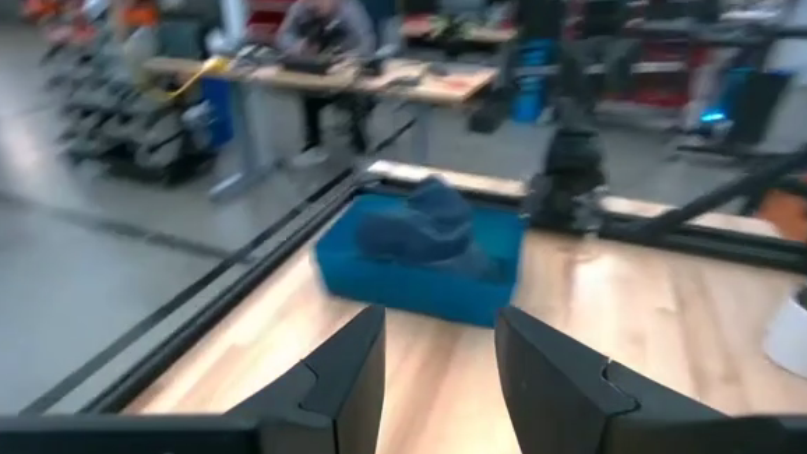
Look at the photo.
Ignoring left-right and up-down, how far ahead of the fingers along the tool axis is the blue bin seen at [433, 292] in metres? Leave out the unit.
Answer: 0.392
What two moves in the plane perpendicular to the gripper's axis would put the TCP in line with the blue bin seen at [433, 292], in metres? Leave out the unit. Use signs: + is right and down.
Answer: 0.026, 0.175
